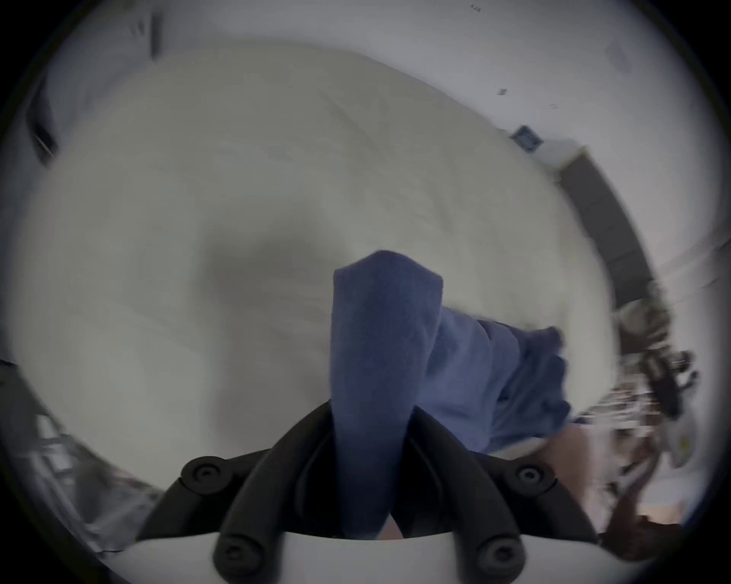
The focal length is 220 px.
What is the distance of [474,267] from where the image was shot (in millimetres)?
268

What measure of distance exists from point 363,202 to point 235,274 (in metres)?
0.151

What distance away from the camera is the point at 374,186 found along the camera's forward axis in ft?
0.784

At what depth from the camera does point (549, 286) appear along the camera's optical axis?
1.190ft

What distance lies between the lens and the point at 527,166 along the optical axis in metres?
0.627

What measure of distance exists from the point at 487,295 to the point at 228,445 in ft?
1.087

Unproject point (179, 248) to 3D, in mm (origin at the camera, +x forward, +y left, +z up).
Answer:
(144, 167, 40)

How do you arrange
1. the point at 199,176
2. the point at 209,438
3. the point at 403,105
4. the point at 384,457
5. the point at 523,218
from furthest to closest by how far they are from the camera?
the point at 523,218, the point at 403,105, the point at 199,176, the point at 209,438, the point at 384,457

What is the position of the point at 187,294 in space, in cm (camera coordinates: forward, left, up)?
(14.1, 14.9, -0.2)

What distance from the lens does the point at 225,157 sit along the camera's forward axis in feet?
0.579

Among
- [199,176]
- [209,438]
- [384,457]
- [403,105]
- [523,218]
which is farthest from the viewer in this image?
[523,218]

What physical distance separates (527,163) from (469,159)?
0.612 m

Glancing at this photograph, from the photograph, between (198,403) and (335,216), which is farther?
(335,216)

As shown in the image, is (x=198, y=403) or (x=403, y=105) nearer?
(x=198, y=403)

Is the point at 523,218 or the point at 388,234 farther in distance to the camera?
the point at 523,218

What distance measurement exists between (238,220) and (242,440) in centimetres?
19.1

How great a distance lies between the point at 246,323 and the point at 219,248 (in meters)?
0.072

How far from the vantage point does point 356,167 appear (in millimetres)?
236

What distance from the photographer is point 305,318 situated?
0.176 metres

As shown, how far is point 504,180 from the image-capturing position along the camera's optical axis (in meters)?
0.420

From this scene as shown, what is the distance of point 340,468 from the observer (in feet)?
0.233

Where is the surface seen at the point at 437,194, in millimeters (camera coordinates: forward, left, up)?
(281, -103, 142)

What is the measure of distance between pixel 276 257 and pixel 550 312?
48.5cm
